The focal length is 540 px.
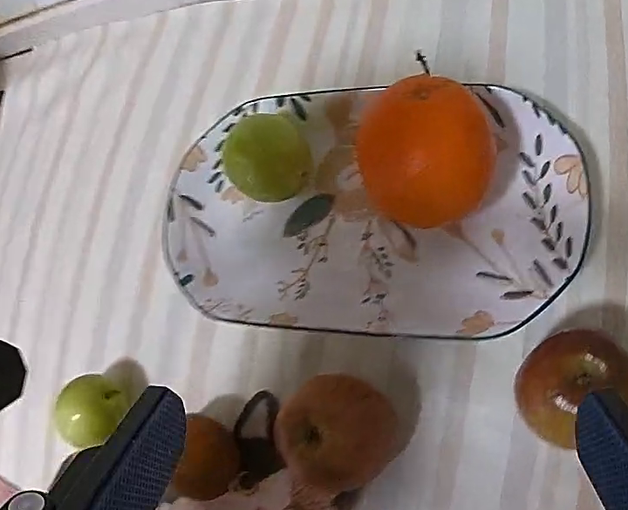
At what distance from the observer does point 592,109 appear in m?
0.304

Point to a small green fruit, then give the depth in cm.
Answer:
(88, 411), 33.5 cm

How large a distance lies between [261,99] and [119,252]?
16.8cm

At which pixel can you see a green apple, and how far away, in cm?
[267,158], 31.9 cm

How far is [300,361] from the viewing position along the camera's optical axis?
1.100 ft

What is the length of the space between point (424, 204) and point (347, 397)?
4.17 inches

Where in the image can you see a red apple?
[570, 383]

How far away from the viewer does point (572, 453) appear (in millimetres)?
260

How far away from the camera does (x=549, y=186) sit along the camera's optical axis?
0.953 ft

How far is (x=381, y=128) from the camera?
0.270 m

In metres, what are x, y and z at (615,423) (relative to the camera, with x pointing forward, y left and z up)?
(0.087, -0.056, -0.033)

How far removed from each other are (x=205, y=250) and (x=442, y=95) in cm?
19.2

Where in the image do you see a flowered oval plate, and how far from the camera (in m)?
(496, 300), 0.287 m

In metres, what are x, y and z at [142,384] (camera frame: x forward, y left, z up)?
(0.377, 0.128, -0.094)

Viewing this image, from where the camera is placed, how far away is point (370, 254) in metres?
0.329

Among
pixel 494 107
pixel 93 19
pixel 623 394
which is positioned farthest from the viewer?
pixel 93 19

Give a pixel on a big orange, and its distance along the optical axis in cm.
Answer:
[426,152], 26.0 cm

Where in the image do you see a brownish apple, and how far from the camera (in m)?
(337, 431), 0.257 m

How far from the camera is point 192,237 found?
36.9 centimetres

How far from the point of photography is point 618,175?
0.288 meters

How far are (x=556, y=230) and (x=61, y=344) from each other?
387 mm

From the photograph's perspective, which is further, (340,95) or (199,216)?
(199,216)

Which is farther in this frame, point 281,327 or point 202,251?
point 202,251
